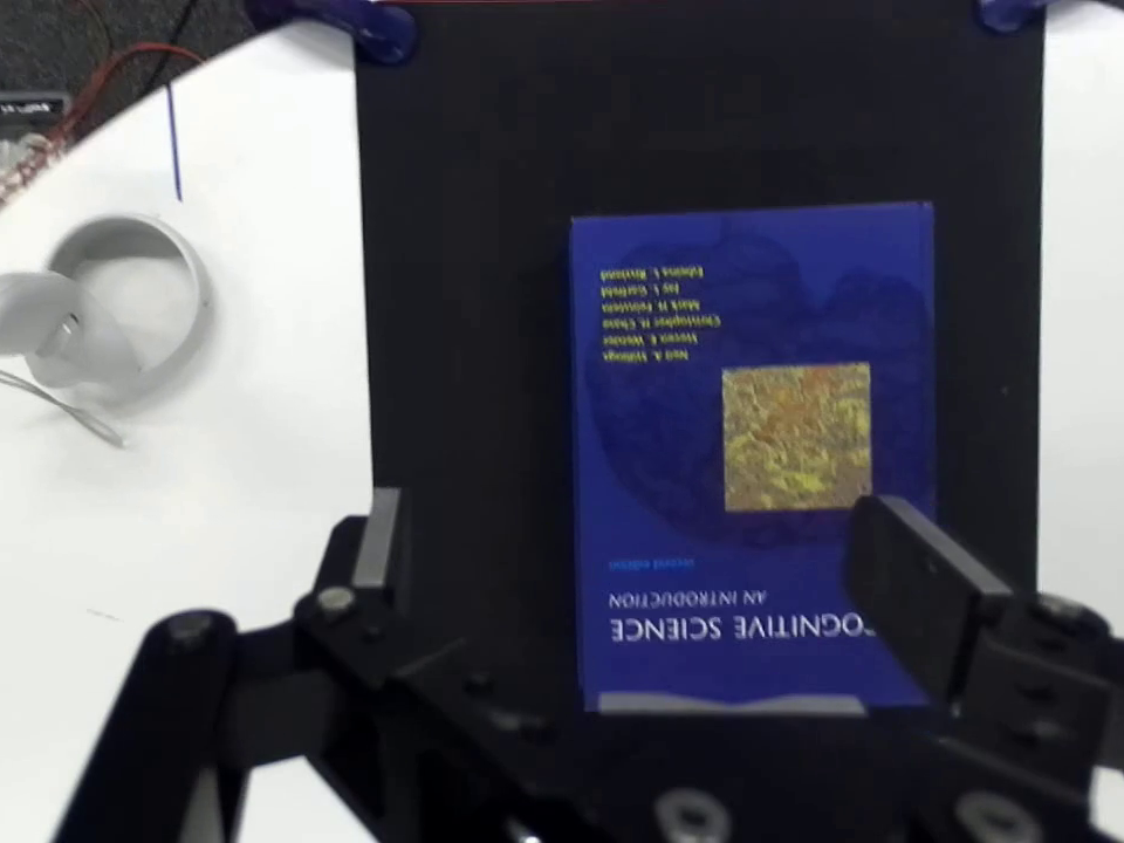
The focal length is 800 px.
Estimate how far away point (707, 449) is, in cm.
40.8
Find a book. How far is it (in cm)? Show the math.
Location: (753, 312)
Opposite edges: (573, 461), (934, 456)
Size in pixels = sqrt((934 - 573)^2 + (461 - 456)^2) = 361 px
Physical size: about 18.1 cm
Depth = focal length * physical size / size in pixels = 800 * 18.1 / 361 = 40.1 cm
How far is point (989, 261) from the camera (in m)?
0.437
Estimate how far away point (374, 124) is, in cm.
44.6
